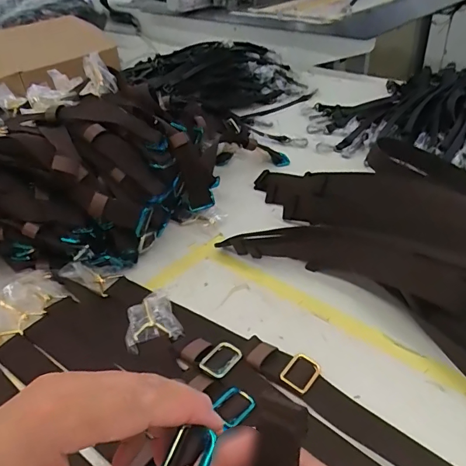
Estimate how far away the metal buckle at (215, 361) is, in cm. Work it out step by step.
Edge pixels: (234, 346), (206, 374)
Physical span ≈ 4.3 cm
Span in the image = √((234 − 206)² + (374 − 346)²) = 40 px
Focal length ≈ 430 px
Distance from the camera = focal length × physical span / span in the image = 430 × 4.3 / 40 = 46.2 cm
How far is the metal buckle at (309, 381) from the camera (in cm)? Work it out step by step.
Edge pixels: (312, 359), (291, 388)
Physical span ≈ 3.7 cm
Span in the image = √((312 − 291)² + (388 − 359)²) = 36 px
Distance from the camera = focal length × physical span / span in the image = 430 × 3.7 / 36 = 44.2 cm
